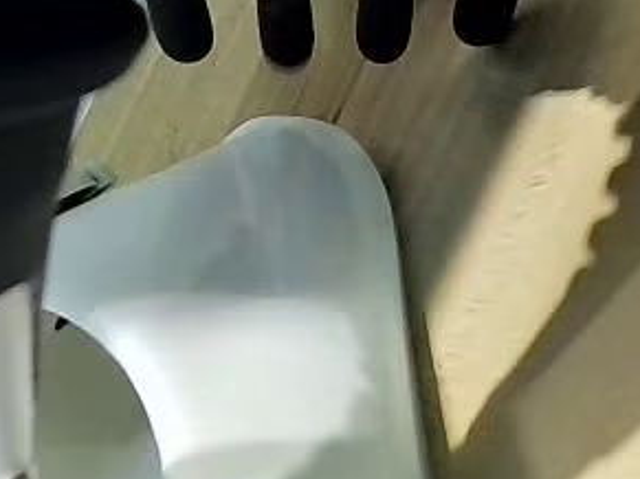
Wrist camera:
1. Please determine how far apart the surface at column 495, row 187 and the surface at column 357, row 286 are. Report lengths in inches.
around 1.4 inches
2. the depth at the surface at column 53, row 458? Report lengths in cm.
around 18.1 centimeters
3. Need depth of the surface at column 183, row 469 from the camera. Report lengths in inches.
around 5.0 inches
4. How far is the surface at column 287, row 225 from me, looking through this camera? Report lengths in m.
around 0.156 meters
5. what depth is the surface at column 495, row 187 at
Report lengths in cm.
around 14.5 centimeters
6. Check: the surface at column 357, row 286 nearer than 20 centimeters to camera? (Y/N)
Y
